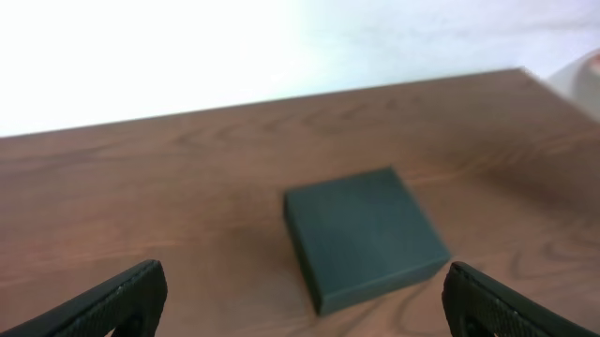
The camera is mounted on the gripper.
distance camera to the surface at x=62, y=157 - 617mm
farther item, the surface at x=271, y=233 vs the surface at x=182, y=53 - The surface at x=182, y=53
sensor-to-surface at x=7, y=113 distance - 612mm
